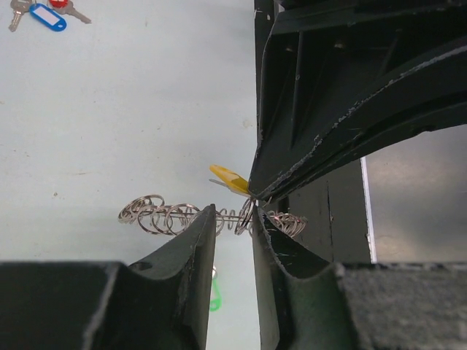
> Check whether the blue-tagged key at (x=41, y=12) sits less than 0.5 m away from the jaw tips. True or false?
True
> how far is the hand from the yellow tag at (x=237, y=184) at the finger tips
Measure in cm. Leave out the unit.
1.8
